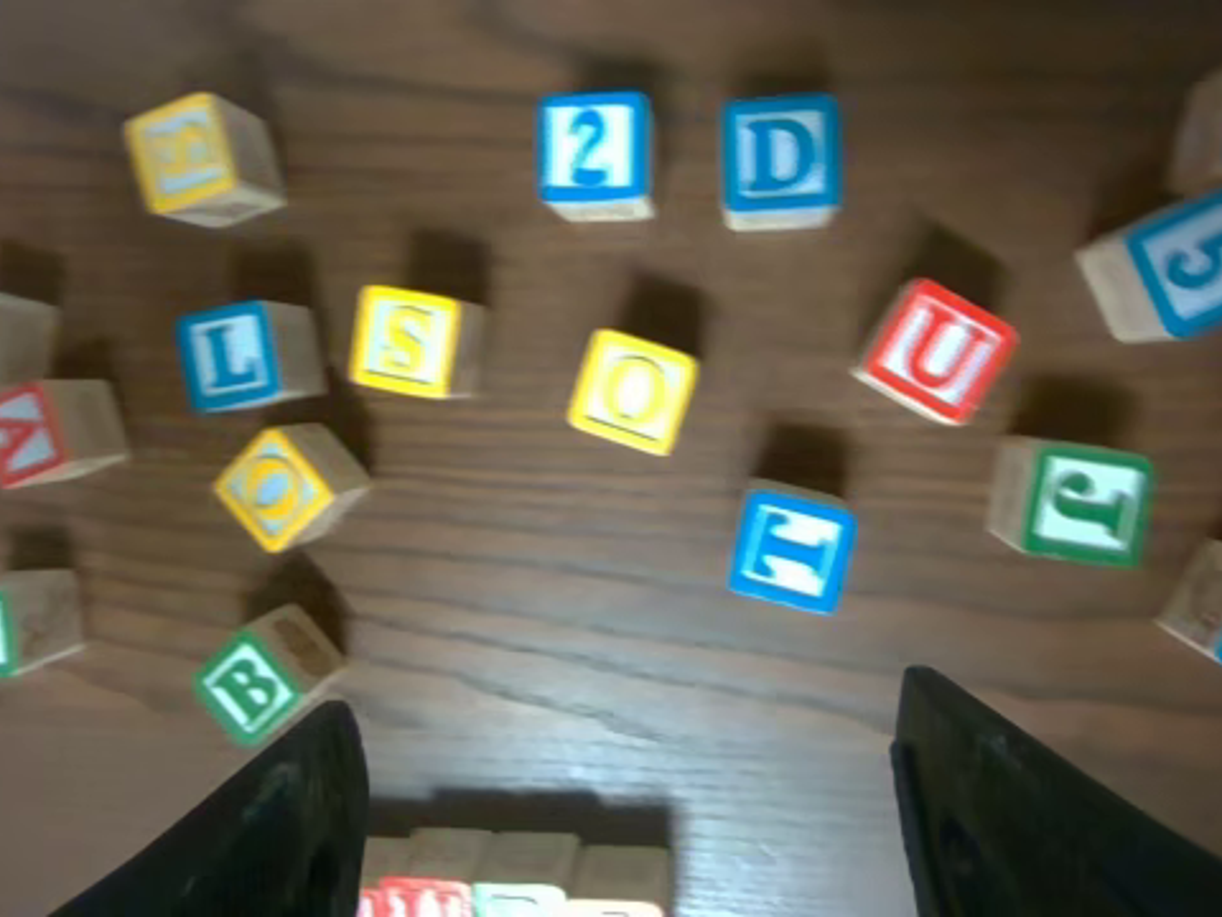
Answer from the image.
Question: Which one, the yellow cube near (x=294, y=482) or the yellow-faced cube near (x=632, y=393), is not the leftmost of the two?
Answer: The yellow-faced cube

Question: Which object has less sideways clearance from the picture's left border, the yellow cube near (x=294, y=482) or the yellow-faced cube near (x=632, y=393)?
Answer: The yellow cube

